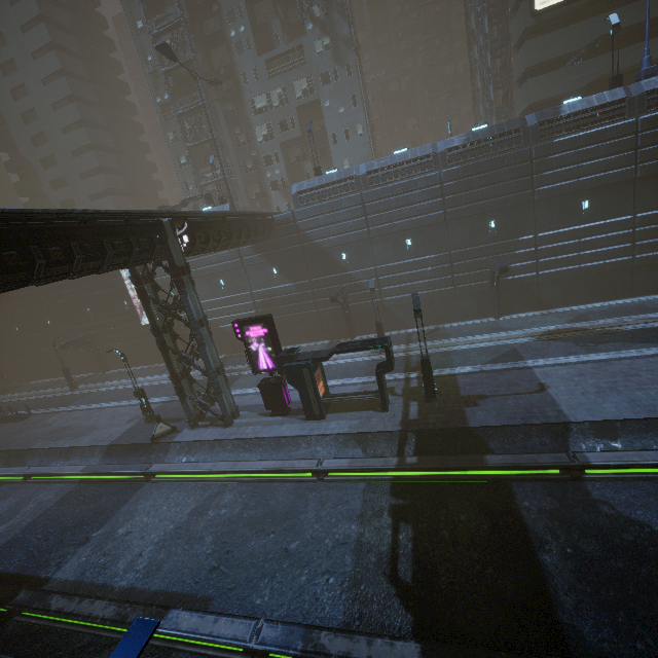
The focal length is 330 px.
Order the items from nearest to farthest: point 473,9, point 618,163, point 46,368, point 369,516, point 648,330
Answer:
point 369,516, point 648,330, point 618,163, point 473,9, point 46,368

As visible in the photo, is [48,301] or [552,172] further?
[48,301]

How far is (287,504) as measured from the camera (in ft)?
46.6

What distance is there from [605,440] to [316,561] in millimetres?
12028

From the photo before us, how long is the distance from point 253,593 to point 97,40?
72.1m

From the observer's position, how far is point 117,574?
12773 millimetres

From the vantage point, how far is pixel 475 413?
607 inches

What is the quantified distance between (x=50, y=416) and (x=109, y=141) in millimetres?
41480

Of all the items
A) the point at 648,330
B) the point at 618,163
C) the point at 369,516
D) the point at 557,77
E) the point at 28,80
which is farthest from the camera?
the point at 28,80

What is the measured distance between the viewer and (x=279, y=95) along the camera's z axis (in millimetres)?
38281

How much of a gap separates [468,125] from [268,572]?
222 ft

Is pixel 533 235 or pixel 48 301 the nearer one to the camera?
pixel 533 235

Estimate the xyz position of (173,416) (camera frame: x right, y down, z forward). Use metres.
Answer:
(-10.76, 6.07, 22.73)

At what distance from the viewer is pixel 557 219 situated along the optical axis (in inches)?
937

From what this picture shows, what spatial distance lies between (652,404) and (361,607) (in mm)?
13717

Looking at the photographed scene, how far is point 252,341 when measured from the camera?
60.4 feet

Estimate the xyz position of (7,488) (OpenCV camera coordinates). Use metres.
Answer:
(-20.28, 10.09, 20.77)

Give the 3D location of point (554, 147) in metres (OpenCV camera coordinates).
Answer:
(15.33, -12.32, 22.34)

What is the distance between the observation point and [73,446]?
21875 mm

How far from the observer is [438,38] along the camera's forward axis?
52500 mm

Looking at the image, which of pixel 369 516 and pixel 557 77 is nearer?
pixel 369 516

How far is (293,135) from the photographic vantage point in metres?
39.2

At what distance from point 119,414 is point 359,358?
1892 cm
